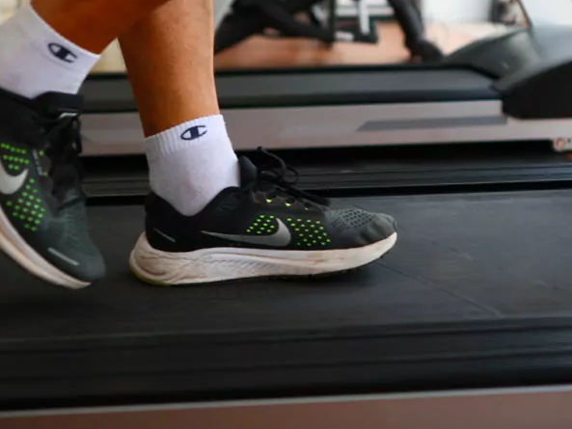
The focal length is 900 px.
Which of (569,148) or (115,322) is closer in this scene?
(115,322)

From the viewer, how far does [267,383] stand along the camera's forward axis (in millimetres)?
877

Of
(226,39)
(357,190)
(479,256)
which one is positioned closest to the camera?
(479,256)

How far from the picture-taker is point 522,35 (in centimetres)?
310

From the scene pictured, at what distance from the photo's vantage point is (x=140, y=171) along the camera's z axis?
249 centimetres

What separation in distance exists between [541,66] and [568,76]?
168 mm

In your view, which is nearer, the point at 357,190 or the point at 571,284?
the point at 571,284

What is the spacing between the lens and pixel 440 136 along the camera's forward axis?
253 centimetres

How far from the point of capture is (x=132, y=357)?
2.98 ft

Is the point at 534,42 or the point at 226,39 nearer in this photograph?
the point at 534,42

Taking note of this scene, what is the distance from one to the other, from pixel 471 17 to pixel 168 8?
655 cm

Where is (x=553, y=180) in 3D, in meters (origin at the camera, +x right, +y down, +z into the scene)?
(0.50, -0.06, 1.66)

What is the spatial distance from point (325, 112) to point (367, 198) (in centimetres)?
94

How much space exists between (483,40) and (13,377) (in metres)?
2.70

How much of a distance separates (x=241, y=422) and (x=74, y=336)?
0.20 m

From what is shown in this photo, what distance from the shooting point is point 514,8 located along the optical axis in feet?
21.8

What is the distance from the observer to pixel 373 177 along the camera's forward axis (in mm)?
1703

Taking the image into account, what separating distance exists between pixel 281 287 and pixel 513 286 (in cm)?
28

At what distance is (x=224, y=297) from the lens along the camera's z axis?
108cm

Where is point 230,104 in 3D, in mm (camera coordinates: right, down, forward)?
(-156, -307, 2515)

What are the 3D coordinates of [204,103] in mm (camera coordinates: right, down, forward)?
(-101, -137, 1110)

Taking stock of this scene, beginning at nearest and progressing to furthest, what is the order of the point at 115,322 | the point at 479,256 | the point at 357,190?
the point at 115,322
the point at 479,256
the point at 357,190

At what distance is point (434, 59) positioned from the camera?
13.6 feet
